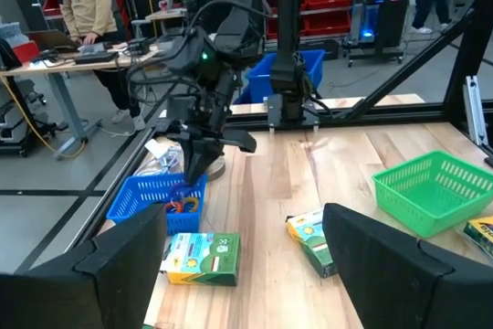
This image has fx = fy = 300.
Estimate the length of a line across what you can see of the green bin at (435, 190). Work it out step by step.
True span ≈ 15.8 cm
Edges: (386, 211), (487, 171)
Span in pixels = √((487 − 386)² + (211 − 171)²) = 109 px
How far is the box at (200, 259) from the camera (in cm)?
44.1
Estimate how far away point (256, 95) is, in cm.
194.1
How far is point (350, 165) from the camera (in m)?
0.592
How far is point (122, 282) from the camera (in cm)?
7.1
